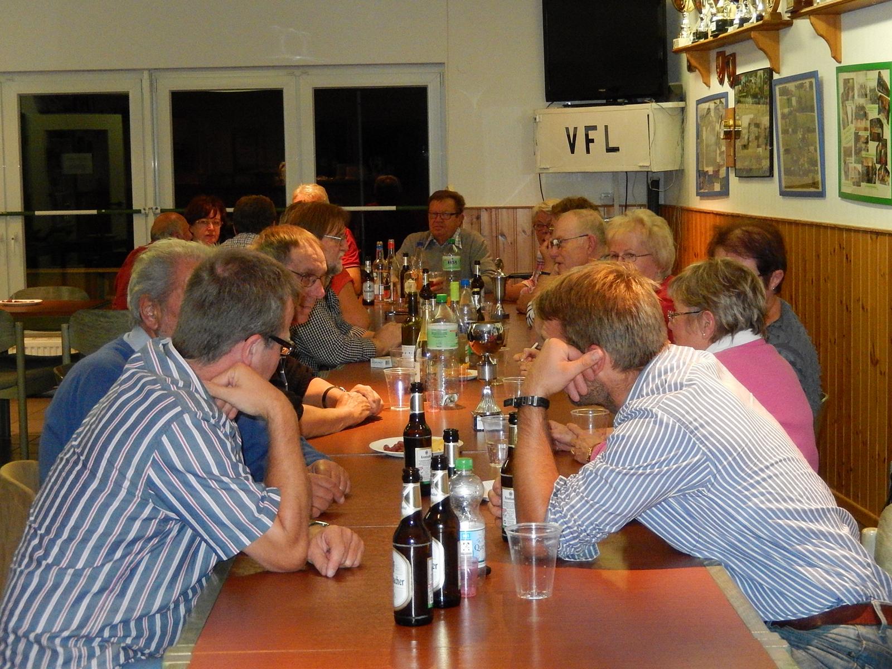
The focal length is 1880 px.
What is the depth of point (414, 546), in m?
2.853
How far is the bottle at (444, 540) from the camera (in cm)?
299.5
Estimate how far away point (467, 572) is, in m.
3.032
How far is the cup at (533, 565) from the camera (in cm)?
301.8
